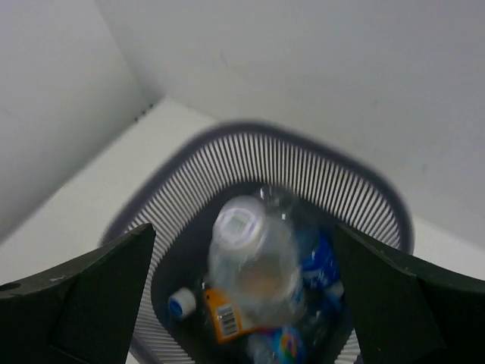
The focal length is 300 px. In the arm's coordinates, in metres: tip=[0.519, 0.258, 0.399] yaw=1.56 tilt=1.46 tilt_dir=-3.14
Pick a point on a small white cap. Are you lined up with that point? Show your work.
Small white cap: pixel (180, 305)
Where the gripper would land, going straight down: (270, 326)
Error right in the image ≈ -0.107 m
Error up in the image ≈ 0.021 m
Image right, in the arm's axes = (cos(yaw), sin(yaw)) = (cos(1.56), sin(1.56)) = (0.011, 1.000)
Image up, in the arm's axes = (-sin(yaw), cos(yaw)) = (-1.000, 0.011)
Move = error right · image right + error up · image up = -0.107 · (0.011, 1.000) + 0.021 · (-1.000, 0.011) = (-0.022, -0.107) m
Goal = tip + move = (0.519, 0.258) + (-0.022, -0.107) = (0.497, 0.151) m
Length of the move = √((-0.022)² + (-0.107)²) = 0.109 m
Lined up (within 0.02 m)? 0.109 ≥ 0.02, so no
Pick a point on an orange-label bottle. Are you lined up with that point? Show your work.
Orange-label bottle: pixel (223, 318)
Where the gripper would land, going straight down: (270, 326)
Error right in the image ≈ -0.052 m
Error up in the image ≈ 0.003 m
Image right, in the arm's axes = (cos(yaw), sin(yaw)) = (cos(1.56), sin(1.56)) = (0.011, 1.000)
Image up, in the arm's axes = (-sin(yaw), cos(yaw)) = (-1.000, 0.011)
Move = error right · image right + error up · image up = -0.052 · (0.011, 1.000) + 0.003 · (-1.000, 0.011) = (-0.004, -0.052) m
Goal = tip + move = (0.519, 0.258) + (-0.004, -0.052) = (0.515, 0.206) m
Length of the move = √((-0.004)² + (-0.052)²) = 0.052 m
Lined up (within 0.02 m)? 0.052 ≥ 0.02, so no
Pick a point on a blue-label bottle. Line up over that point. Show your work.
Blue-label bottle: pixel (322, 262)
Where the gripper would land, going straight down: (270, 326)
Error right in the image ≈ 0.073 m
Error up in the image ≈ 0.076 m
Image right, in the arm's axes = (cos(yaw), sin(yaw)) = (cos(1.56), sin(1.56)) = (0.011, 1.000)
Image up, in the arm's axes = (-sin(yaw), cos(yaw)) = (-1.000, 0.011)
Move = error right · image right + error up · image up = 0.073 · (0.011, 1.000) + 0.076 · (-1.000, 0.011) = (-0.075, 0.074) m
Goal = tip + move = (0.519, 0.258) + (-0.075, 0.074) = (0.444, 0.332) m
Length of the move = √((-0.075)² + 0.074²) = 0.105 m
Lined up before the move (within 0.02 m)? 0.105 ≥ 0.02, so no
